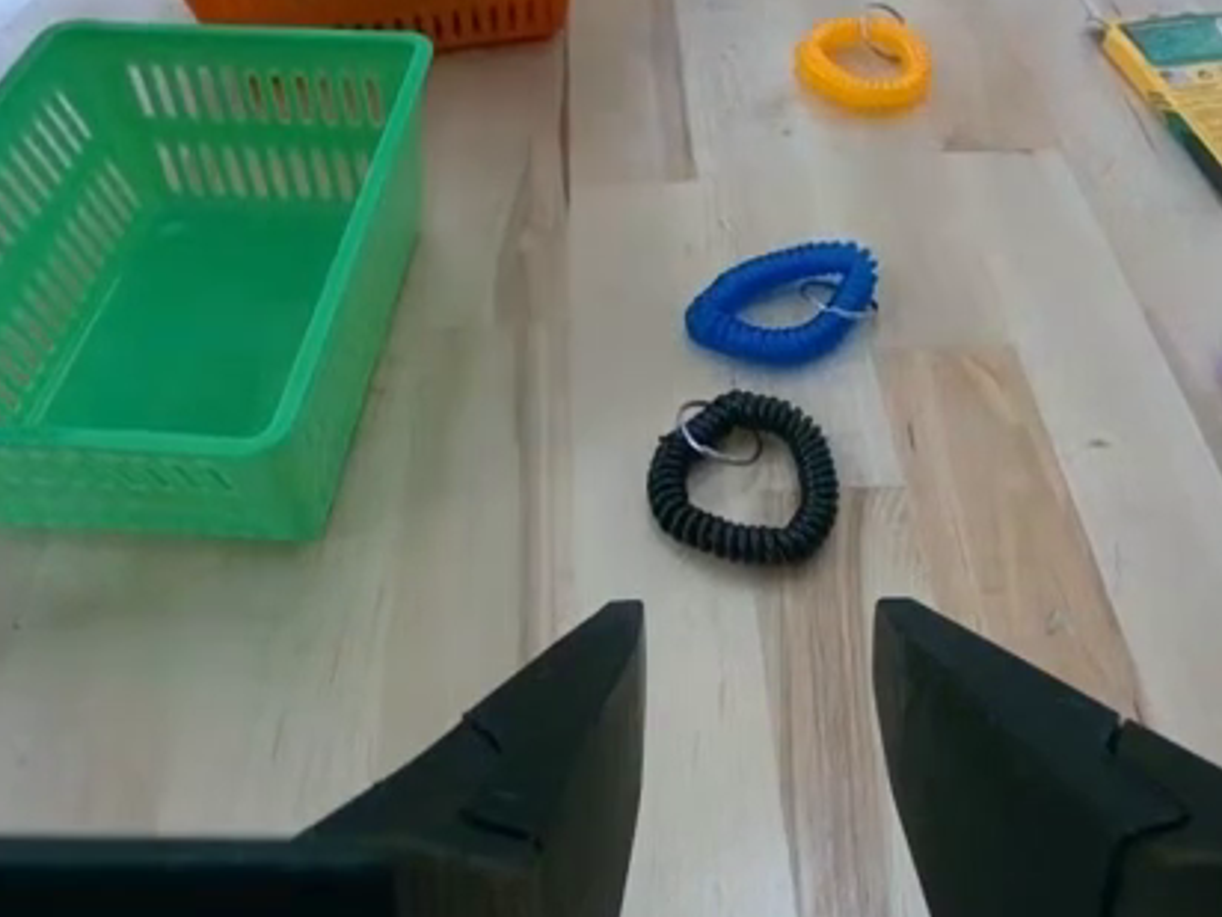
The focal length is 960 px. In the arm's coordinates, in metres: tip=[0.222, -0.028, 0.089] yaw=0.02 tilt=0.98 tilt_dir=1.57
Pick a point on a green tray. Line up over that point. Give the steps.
Green tray: pixel (81, 354)
Where the gripper would land: (721, 871)
Gap right in the image ≈ -0.178 m
Gap up in the image ≈ 0.138 m
Image right, in the arm's axes = (cos(yaw), sin(yaw)) = (cos(0.02), sin(0.02)) = (1.000, 0.020)
Image up, in the arm's axes = (-sin(yaw), cos(yaw)) = (-0.020, 1.000)
Move = gap right × image right + gap up × image up = -0.178 × (1.000, 0.020) + 0.138 × (-0.020, 1.000) = (-0.181, 0.134) m
Goal = tip + move = (0.222, -0.028) + (-0.181, 0.134) = (0.041, 0.106) m
Length of the move = √((-0.181)² + 0.134²) = 0.225 m
Lined up before the move (within 0.02 m)? 0.225 ≥ 0.02, so no
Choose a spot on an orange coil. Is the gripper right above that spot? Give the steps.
Orange coil: pixel (870, 96)
Where the gripper would land: (721, 871)
Gap right in the image ≈ 0.062 m
Gap up in the image ≈ 0.266 m
Image right, in the arm's axes = (cos(yaw), sin(yaw)) = (cos(0.02), sin(0.02)) = (1.000, 0.020)
Image up, in the arm's axes = (-sin(yaw), cos(yaw)) = (-0.020, 1.000)
Move = gap right × image right + gap up × image up = 0.062 × (1.000, 0.020) + 0.266 × (-0.020, 1.000) = (0.057, 0.267) m
Goal = tip + move = (0.222, -0.028) + (0.057, 0.267) = (0.279, 0.239) m
Length of the move = √(0.057² + 0.267²) = 0.273 m
Lined up (within 0.02 m)? 0.273 ≥ 0.02, so no
